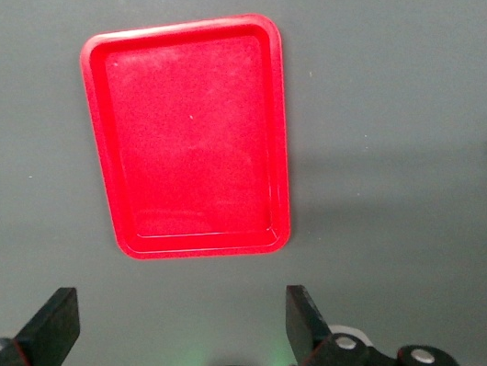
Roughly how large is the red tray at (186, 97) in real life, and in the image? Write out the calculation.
Physical size ≈ 33.0 cm
Edges: (177, 24), (205, 255)
Apparent size = sqrt((205 - 177)^2 + (255 - 24)^2) = 233 px
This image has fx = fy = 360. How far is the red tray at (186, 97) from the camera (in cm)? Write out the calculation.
Depth = focal length * physical size / apparent size = 360 * 33.0 / 233 = 51.0 cm
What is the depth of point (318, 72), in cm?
47.6
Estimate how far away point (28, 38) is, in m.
0.50
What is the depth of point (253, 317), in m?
0.60
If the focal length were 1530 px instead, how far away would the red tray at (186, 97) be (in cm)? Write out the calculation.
Depth = focal length * physical size / apparent size = 1530 * 33.0 / 233 = 216.7 cm
